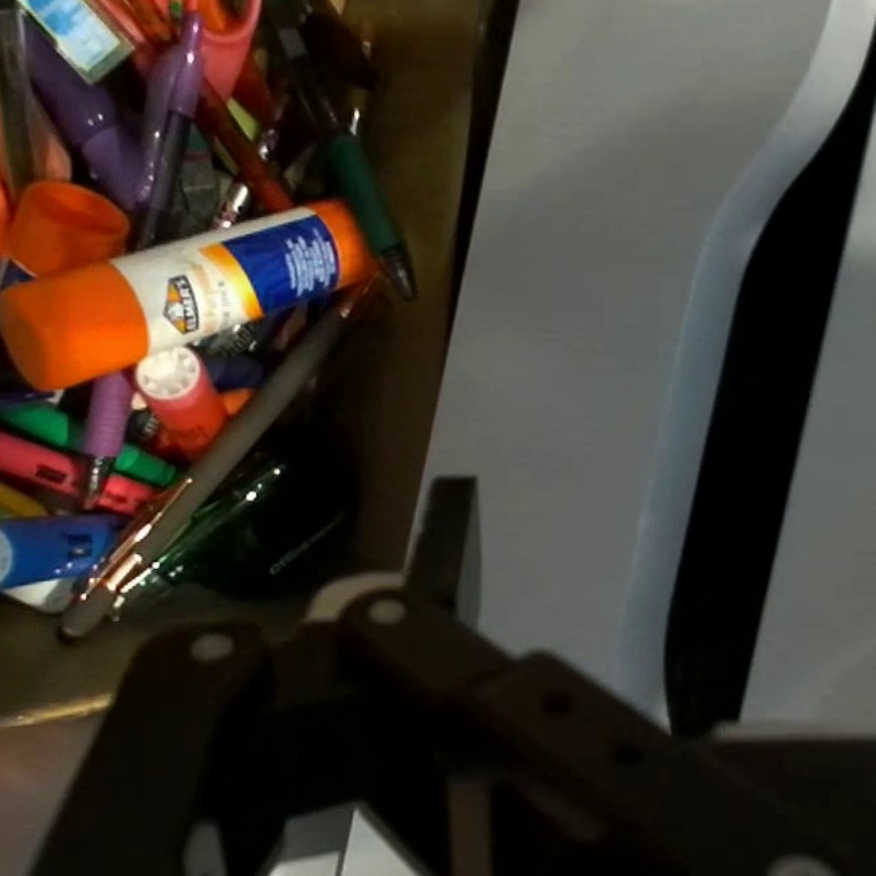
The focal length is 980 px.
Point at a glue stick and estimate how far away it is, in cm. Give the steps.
Pixel: (189, 293)
Opposite edges: (4, 347), (359, 229)
Size in pixels = √((359 − 4)² + (347 − 229)²) = 374 px
Actual size ≈ 10.1 cm
Distance from the camera = focal length × actual size ÷ size in pixels = 980 × 10.1 ÷ 374 = 26.5 cm
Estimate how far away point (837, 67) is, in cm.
20.2
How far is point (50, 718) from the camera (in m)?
0.250
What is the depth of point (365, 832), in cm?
27.1
